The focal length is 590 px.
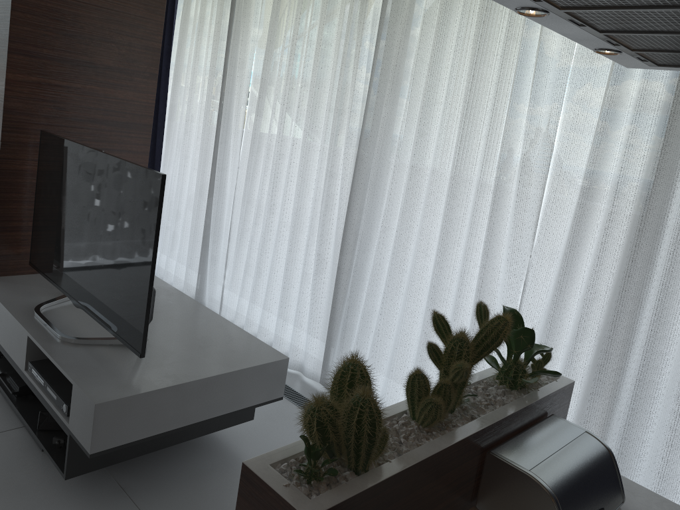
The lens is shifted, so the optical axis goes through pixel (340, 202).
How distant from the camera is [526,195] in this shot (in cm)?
255

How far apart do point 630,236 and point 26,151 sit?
2.84 m

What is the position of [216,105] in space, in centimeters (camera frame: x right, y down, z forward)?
(-90, -71, 427)

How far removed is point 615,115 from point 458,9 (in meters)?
0.95

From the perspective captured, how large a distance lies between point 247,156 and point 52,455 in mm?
2207

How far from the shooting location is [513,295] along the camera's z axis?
2.58m

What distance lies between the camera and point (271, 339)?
3837mm

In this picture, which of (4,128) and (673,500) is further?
(4,128)

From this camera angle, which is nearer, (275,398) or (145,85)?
(275,398)

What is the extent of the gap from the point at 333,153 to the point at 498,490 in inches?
90.3

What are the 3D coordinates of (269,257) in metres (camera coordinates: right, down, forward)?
(-0.46, 0.36, 3.84)

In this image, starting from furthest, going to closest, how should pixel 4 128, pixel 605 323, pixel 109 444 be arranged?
pixel 4 128
pixel 605 323
pixel 109 444

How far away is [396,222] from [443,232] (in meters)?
0.36

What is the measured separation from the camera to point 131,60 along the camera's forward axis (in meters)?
3.28

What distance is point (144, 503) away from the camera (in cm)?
229

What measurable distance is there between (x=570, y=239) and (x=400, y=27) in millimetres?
1355

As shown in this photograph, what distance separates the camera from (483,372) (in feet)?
5.31

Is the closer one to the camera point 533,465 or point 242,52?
point 533,465

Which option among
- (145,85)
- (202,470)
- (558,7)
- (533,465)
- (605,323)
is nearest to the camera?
(558,7)

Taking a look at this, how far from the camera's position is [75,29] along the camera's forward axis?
9.97 ft

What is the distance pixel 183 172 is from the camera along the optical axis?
452 centimetres

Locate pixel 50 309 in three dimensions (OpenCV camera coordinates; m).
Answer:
(-1.35, 0.50, 2.73)

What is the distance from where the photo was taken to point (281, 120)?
145 inches
